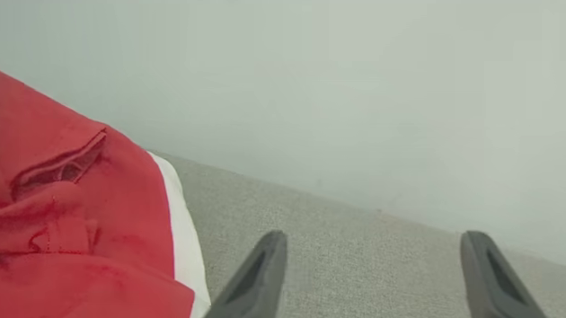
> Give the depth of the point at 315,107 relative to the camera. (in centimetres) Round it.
Roughly 53 centimetres.
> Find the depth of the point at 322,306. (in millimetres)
It's 261 millimetres away.
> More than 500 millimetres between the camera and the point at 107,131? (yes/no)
No.
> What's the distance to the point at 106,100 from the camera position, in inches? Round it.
Approximately 22 inches.
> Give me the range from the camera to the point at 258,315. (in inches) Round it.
It's about 3 inches away.
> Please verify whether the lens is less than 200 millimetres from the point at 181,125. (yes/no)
No.
